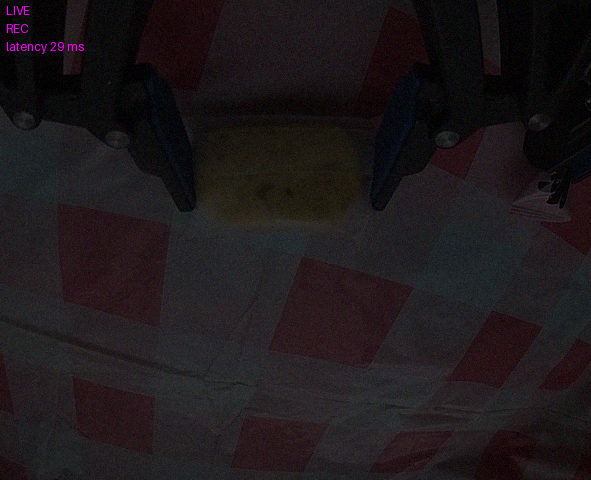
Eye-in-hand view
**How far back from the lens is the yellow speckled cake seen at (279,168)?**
108 mm

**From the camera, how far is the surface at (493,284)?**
155 mm

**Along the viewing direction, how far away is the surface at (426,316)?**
160 mm

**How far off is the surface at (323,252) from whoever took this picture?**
142 mm

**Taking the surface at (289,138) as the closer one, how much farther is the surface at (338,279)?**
40 mm

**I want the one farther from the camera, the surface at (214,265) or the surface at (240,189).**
the surface at (214,265)

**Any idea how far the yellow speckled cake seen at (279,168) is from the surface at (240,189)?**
14 mm

